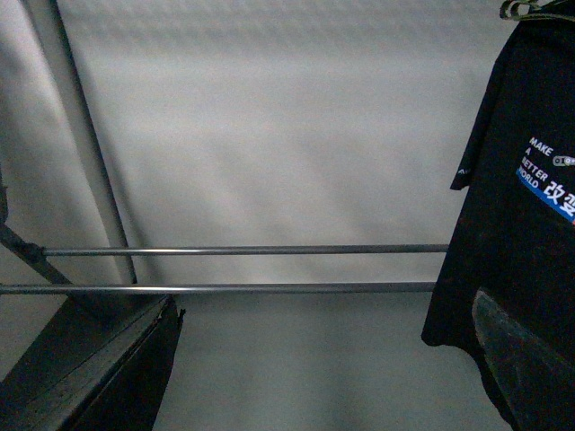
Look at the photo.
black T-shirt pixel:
(516, 197)
